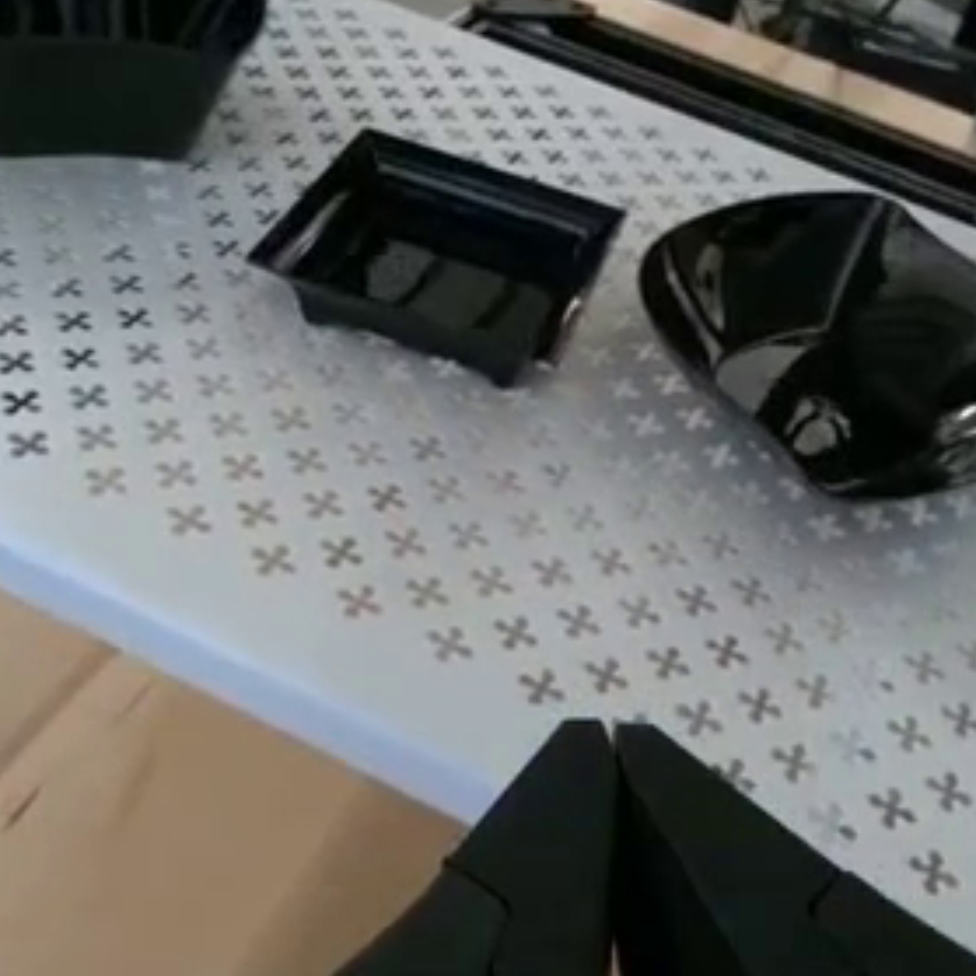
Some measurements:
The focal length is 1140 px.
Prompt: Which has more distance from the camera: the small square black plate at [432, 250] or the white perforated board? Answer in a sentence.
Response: Between the white perforated board and the small square black plate at [432, 250], the greater distance from the camera belongs to the small square black plate.

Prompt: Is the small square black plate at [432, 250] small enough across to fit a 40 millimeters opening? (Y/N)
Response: N

